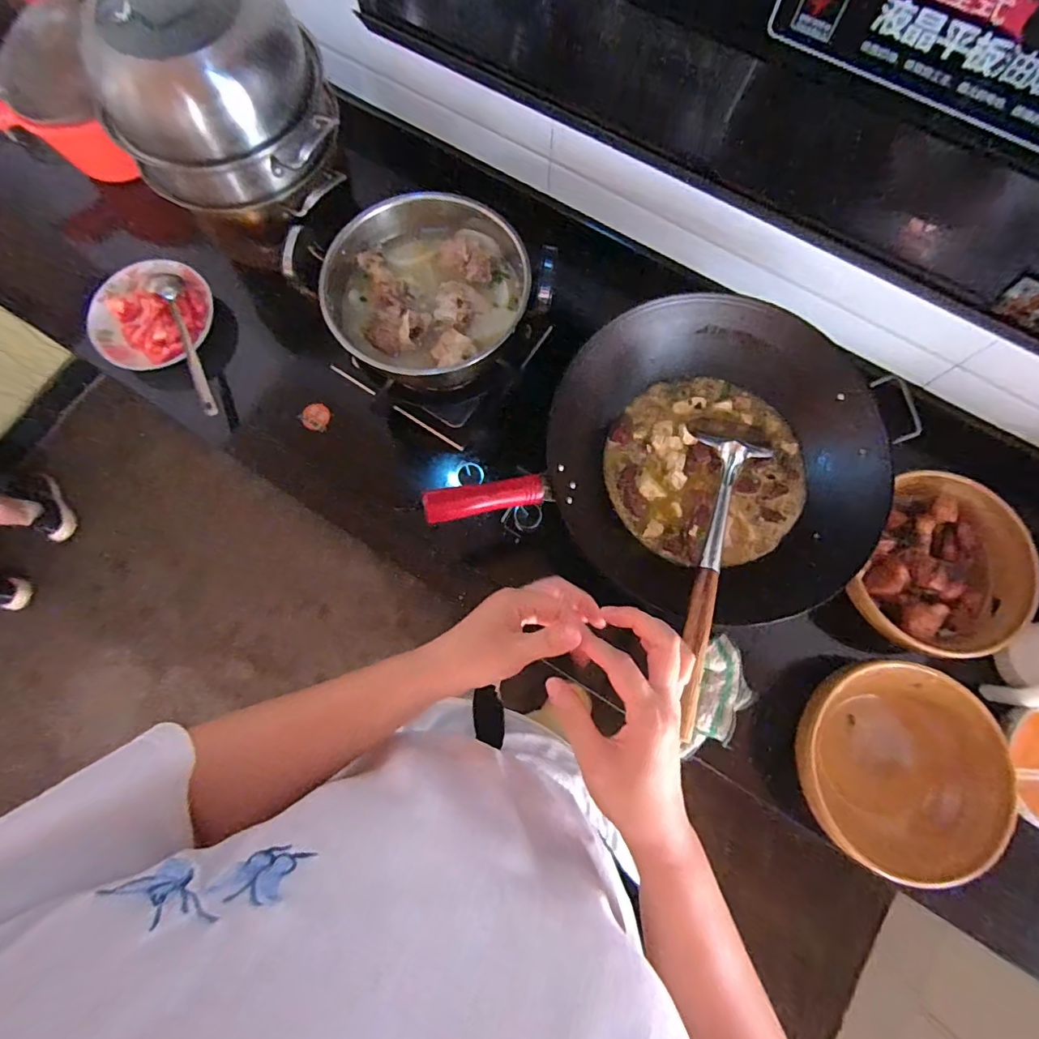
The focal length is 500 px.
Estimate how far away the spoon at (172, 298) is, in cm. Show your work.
Opposite edges: (163, 273), (205, 413)
True size across the view ≈ 21.1 cm
Size in pixels = √((205 − 163)² + (413 − 273)²) = 146 px
Depth = focal length × true size ÷ size in pixels = 500 × 21.1 ÷ 146 = 72.3 cm
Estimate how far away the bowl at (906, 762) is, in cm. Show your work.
Opposite edges: (905, 661), (905, 887)
True size across the view ≈ 26.6 cm
Size in pixels = 887 − 661 = 226 px
Depth = focal length × true size ÷ size in pixels = 500 × 26.6 ÷ 226 = 58.8 cm
